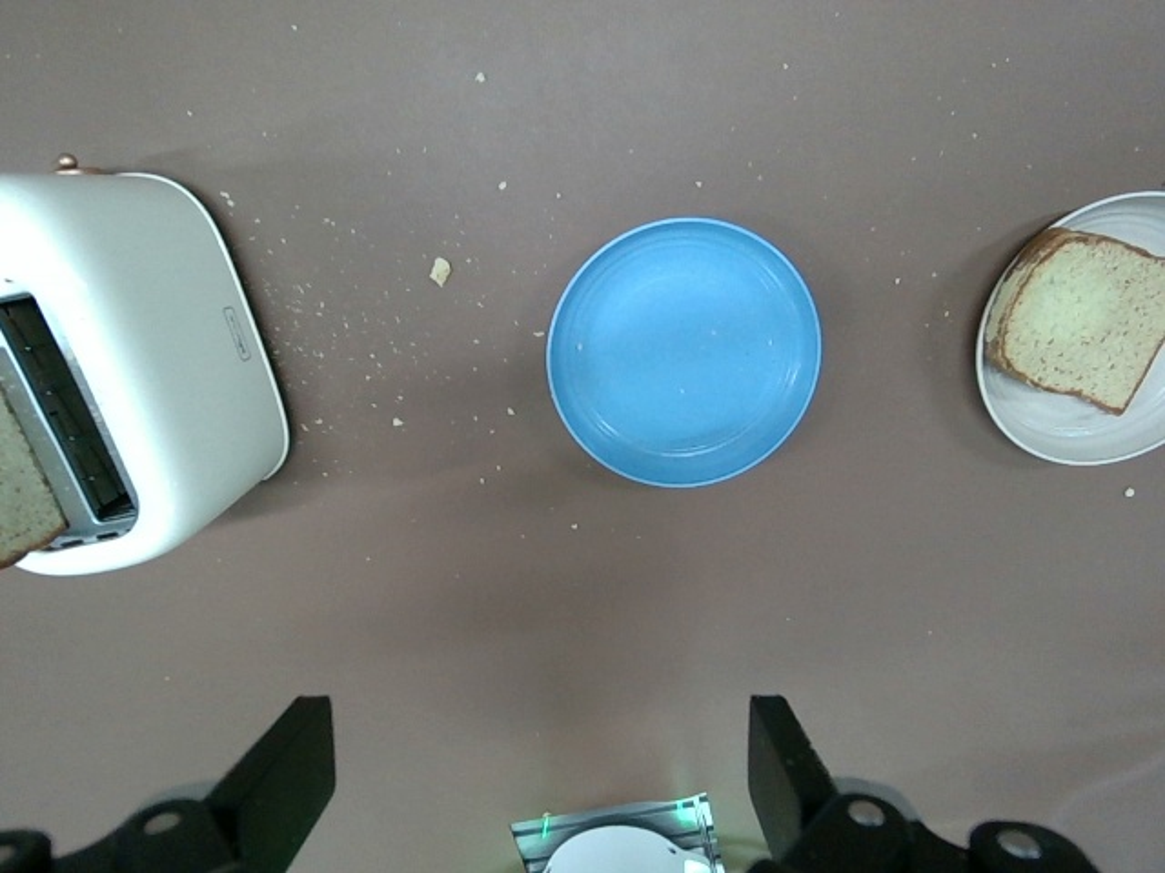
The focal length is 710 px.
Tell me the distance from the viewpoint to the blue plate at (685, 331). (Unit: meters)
0.520
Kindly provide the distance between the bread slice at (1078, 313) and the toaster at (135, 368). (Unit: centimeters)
60.0
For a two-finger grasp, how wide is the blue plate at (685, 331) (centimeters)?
19.8
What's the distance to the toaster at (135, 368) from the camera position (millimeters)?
380
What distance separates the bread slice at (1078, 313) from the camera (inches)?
19.2
